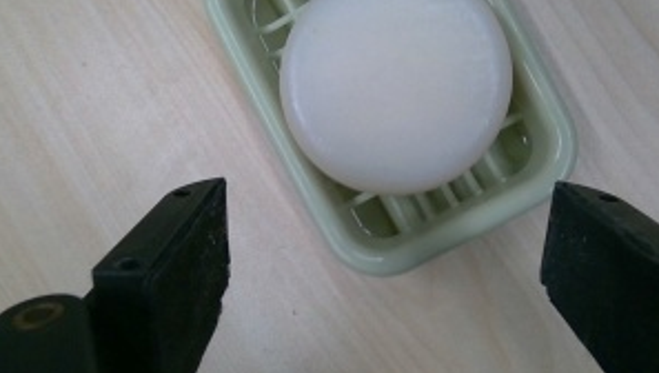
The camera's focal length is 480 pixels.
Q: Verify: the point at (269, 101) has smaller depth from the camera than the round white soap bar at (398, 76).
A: no
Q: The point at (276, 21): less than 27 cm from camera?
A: yes
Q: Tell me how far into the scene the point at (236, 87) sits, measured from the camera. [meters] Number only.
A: 0.190
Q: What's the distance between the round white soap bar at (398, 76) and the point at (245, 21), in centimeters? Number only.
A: 6.0
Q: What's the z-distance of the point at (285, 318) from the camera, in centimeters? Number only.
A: 19.2
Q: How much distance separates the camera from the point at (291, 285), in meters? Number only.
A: 0.191
